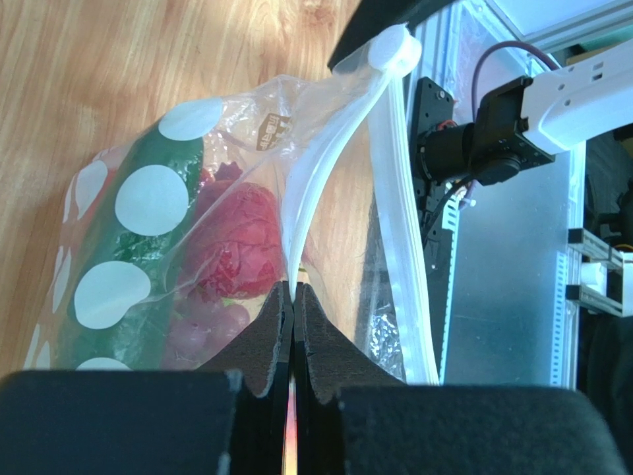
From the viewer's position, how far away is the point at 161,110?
0.325 m

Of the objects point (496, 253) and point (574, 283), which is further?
point (574, 283)

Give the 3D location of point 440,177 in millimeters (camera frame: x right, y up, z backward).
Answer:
(146, 71, -515)

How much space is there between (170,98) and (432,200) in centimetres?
32.8

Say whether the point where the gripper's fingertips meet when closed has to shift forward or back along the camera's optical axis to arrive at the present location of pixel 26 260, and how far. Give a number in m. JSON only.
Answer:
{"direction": "forward", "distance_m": 0.112}

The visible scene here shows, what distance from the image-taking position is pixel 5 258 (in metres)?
0.253

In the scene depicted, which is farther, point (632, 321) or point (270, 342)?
point (632, 321)

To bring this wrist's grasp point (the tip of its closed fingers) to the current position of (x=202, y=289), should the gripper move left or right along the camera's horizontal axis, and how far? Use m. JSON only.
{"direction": "left", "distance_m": 0.038}

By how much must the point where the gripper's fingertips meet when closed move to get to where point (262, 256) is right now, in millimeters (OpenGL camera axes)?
(-14, 13, -22)

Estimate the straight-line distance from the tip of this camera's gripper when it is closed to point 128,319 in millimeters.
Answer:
66

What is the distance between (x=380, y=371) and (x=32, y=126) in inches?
11.33

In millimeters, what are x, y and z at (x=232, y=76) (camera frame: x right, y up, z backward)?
(-73, 140, -368)

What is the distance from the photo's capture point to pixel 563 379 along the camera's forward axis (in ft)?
2.616

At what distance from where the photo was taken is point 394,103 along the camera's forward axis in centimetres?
14.7

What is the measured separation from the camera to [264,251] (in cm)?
17.1

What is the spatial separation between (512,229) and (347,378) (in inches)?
27.49

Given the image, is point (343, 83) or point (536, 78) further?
point (536, 78)

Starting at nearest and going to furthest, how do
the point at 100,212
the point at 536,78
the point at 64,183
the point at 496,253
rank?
the point at 100,212 → the point at 64,183 → the point at 536,78 → the point at 496,253

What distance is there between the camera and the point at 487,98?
452 millimetres

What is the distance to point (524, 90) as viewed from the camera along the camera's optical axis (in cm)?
41.7

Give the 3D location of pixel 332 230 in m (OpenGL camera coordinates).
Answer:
(0.016, 0.007, -0.439)

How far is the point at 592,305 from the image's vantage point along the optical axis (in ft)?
2.847

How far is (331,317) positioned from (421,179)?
0.682 ft

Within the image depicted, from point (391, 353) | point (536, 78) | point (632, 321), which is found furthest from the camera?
point (632, 321)

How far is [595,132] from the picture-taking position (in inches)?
14.90

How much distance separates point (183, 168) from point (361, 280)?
319mm

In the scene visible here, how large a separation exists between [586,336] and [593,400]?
12.4 centimetres
